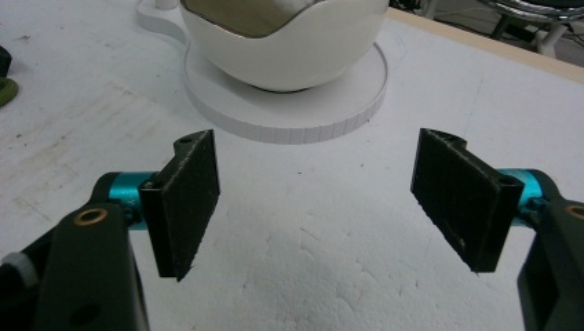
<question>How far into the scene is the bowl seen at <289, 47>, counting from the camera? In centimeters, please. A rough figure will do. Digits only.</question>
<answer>16</answer>
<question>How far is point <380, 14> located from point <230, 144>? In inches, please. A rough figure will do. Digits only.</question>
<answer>5</answer>
